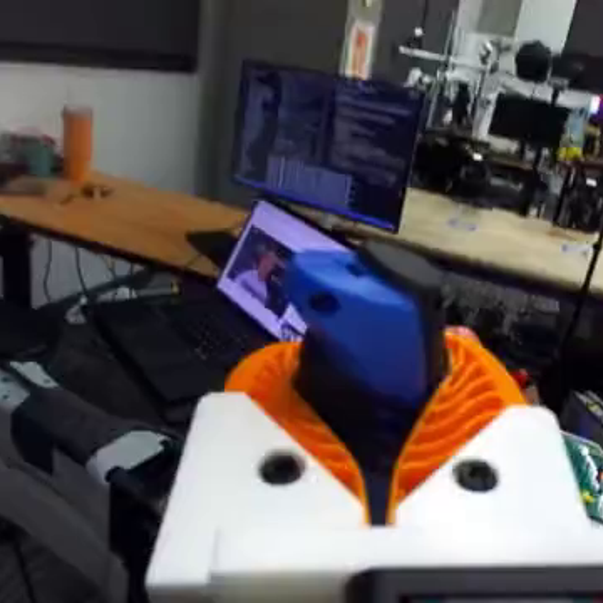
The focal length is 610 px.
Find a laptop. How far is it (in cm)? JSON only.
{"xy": [181, 335], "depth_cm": 101.8}
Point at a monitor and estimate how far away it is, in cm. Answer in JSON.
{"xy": [327, 126], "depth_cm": 162.6}
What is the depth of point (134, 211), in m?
1.898
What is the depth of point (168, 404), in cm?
84.9
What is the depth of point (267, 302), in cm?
108.8
